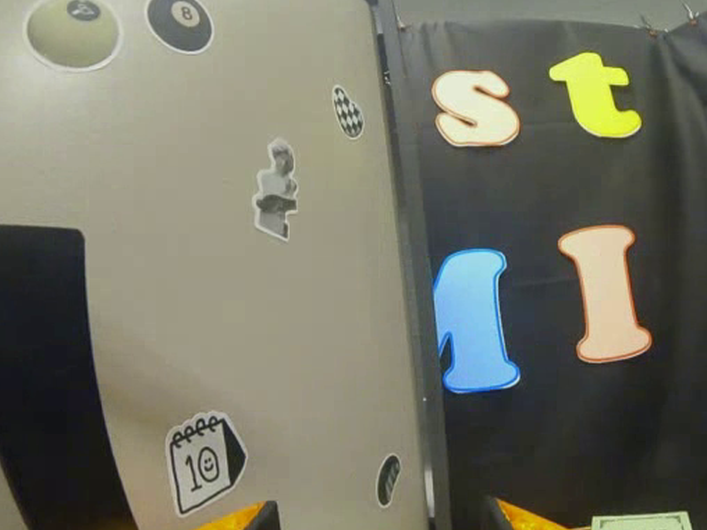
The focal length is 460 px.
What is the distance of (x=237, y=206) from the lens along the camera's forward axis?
0.206 metres

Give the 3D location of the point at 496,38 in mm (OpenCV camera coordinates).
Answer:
(332, -648, 919)

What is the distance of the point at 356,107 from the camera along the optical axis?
33.2 centimetres

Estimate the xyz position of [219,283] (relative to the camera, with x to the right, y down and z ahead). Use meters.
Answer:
(-0.059, 0.008, 0.188)

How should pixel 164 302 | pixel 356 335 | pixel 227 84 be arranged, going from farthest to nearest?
1. pixel 356 335
2. pixel 227 84
3. pixel 164 302

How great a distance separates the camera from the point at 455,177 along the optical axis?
2.758 ft

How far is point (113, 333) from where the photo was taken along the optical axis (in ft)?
0.449

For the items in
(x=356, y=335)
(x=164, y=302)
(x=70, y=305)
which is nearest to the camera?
(x=70, y=305)

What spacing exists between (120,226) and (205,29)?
0.444 ft

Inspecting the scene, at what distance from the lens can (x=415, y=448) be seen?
33.2cm

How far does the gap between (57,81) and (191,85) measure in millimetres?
72

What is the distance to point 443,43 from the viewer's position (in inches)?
37.25

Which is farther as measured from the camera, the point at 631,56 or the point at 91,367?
the point at 631,56

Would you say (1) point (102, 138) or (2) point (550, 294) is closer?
(1) point (102, 138)

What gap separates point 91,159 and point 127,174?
0.70 inches

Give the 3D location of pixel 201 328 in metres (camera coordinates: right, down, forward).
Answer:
(-0.064, 0.029, 0.175)

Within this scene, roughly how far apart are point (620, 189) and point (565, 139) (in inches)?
6.40

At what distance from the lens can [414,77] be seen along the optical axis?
928 millimetres

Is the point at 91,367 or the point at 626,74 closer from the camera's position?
the point at 91,367

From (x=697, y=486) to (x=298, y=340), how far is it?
890mm

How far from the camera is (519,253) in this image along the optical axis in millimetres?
780

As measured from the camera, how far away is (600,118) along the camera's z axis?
80.8 centimetres

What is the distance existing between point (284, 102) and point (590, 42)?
1017 millimetres
